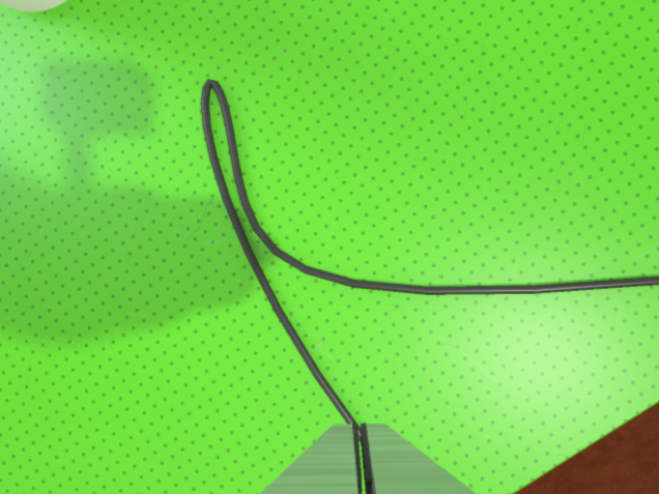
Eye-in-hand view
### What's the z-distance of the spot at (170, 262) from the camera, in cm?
28.2 centimetres

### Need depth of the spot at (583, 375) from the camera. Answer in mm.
264 millimetres

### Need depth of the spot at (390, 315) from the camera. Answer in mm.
272 millimetres

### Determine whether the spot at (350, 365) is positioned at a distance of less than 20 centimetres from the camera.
Nope

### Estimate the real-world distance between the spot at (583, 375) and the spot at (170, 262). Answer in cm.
26.9 centimetres

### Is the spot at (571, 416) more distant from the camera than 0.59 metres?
Nope

